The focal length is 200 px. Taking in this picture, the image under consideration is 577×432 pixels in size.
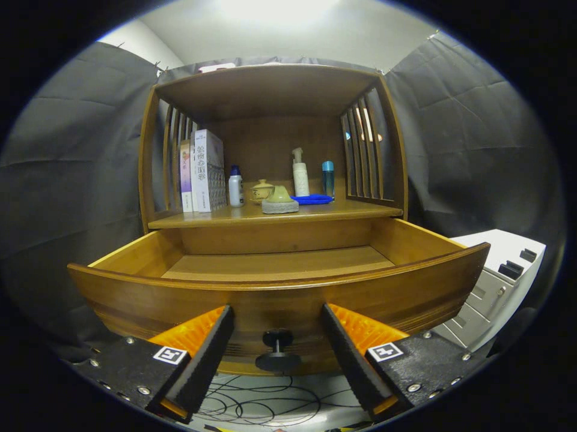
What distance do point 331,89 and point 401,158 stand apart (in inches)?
11.39

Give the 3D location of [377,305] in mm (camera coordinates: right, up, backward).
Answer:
(86, -95, -154)

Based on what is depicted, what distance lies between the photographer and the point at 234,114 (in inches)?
22.74

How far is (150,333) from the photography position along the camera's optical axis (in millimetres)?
145

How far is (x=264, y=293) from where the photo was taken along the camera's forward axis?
0.474ft

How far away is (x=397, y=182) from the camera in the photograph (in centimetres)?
36.3

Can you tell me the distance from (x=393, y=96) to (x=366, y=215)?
139.3cm

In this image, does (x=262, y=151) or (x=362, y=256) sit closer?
(x=362, y=256)

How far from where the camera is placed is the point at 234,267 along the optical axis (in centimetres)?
38.7

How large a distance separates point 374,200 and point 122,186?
1.090m

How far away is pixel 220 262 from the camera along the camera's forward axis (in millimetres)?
413

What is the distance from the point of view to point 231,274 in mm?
357

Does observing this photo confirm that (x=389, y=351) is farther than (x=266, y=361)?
No

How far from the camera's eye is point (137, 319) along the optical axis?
0.470ft

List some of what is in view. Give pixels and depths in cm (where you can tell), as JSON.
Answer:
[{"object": "wooden drawer", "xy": [278, 282]}, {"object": "small teapot", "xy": [262, 191], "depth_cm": 55.9}, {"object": "desk", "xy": [359, 210], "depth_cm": 37.0}, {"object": "dark knob", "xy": [277, 351]}]

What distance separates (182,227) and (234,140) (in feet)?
1.500

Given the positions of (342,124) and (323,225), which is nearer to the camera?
(323,225)

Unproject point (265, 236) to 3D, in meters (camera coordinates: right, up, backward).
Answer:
(-0.053, -0.056, -0.458)
